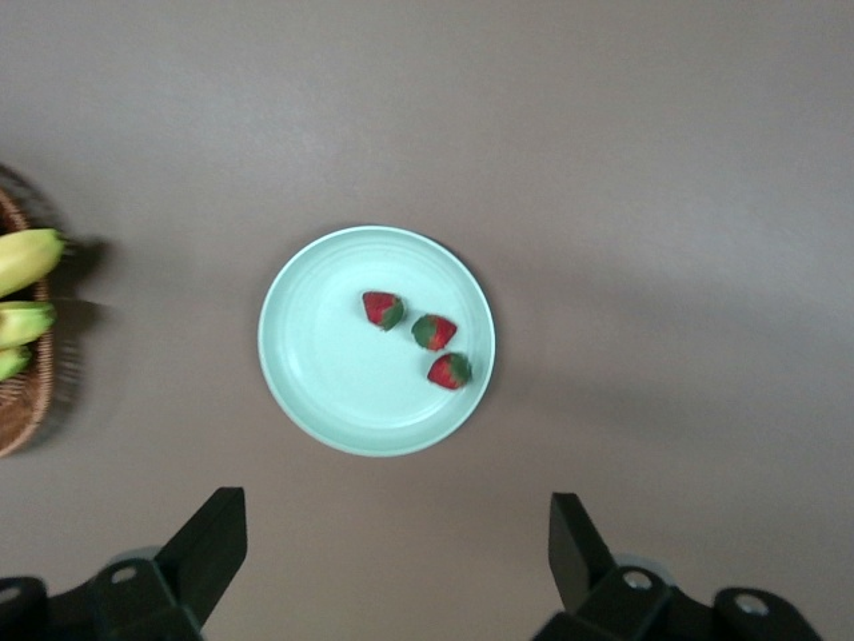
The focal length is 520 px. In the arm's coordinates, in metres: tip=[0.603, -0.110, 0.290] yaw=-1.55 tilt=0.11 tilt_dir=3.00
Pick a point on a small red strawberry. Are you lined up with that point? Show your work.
Small red strawberry: at (434, 330)
Where the gripper would land: (424, 338)
Gap right in the picture ≈ 0.008 m
Gap up in the picture ≈ 0.007 m
Picture right, in the arm's axes = (cos(yaw), sin(yaw)) = (cos(-1.55), sin(-1.55)) = (0.021, -1.000)
Picture up, in the arm's axes = (-sin(yaw), cos(yaw)) = (1.000, 0.021)
Move = gap right * picture right + gap up * picture up = 0.008 * (0.021, -1.000) + 0.007 * (1.000, 0.021) = (0.007, -0.008) m
Goal = tip + move = (0.603, -0.110) + (0.007, -0.008) = (0.610, -0.118) m
Distance to move = sqrt(0.007^2 + (-0.008)^2) = 0.011 m
Lined up (within 0.02 m)? 0.011 < 0.02, so yes
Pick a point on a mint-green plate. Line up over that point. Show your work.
Mint-green plate: at (348, 379)
Where the gripper would land: (424, 338)
Gap right in the picture ≈ -0.069 m
Gap up in the picture ≈ -0.043 m
Picture right, in the arm's axes = (cos(yaw), sin(yaw)) = (cos(-1.55), sin(-1.55)) = (0.021, -1.000)
Picture up, in the arm's axes = (-sin(yaw), cos(yaw)) = (1.000, 0.021)
Move = gap right * picture right + gap up * picture up = -0.069 * (0.021, -1.000) + (-0.043) * (1.000, 0.021) = (-0.044, 0.068) m
Goal = tip + move = (0.603, -0.110) + (-0.044, 0.068) = (0.559, -0.042) m
Distance to move = sqrt((-0.044)^2 + 0.068^2) = 0.081 m
Lined up before moving (within 0.02 m)? 0.081 >= 0.02, so no
